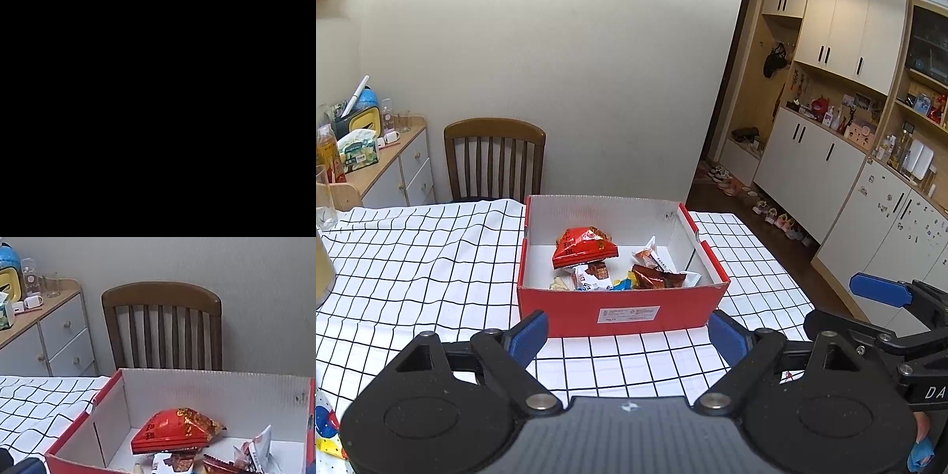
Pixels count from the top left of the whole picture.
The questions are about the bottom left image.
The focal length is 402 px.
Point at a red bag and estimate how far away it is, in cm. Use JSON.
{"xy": [176, 429], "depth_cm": 50.1}
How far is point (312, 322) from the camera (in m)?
1.241
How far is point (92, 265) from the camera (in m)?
1.326
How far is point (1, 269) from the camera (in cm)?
116.7
